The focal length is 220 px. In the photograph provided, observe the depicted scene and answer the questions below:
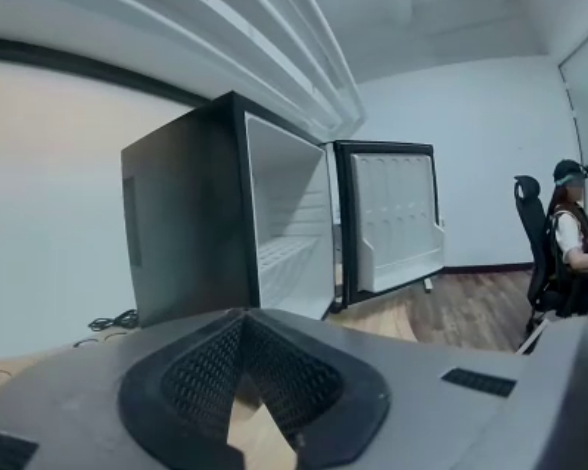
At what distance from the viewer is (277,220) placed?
680 millimetres

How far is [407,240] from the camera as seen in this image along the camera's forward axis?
713 mm

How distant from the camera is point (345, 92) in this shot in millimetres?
1889

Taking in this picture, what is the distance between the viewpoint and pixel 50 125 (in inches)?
17.97

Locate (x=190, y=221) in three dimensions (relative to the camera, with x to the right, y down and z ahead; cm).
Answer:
(-14.9, -1.7, 30.2)

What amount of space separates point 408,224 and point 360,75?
274.2cm

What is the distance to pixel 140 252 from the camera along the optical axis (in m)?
0.386

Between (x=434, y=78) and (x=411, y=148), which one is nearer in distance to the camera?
(x=411, y=148)

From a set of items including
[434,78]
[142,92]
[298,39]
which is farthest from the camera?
[434,78]

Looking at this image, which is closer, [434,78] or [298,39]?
[298,39]

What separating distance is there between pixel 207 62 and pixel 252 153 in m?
0.805

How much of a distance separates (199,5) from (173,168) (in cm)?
100.4

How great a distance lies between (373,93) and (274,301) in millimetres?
2929

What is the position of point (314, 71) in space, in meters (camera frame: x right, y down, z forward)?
(0.208, -1.196, 1.418)

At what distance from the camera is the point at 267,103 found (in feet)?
4.815

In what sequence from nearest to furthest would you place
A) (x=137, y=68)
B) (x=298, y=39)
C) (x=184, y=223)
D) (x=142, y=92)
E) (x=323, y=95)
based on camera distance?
(x=184, y=223) < (x=137, y=68) < (x=142, y=92) < (x=298, y=39) < (x=323, y=95)

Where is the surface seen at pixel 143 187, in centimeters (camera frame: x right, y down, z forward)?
(-27.8, -8.4, 34.7)

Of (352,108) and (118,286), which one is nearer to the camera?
(118,286)

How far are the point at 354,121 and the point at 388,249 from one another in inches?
101.10

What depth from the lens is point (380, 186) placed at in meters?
0.650

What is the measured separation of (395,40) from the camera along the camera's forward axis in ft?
7.174

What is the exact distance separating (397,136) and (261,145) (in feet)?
8.898

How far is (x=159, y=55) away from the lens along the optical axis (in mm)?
670
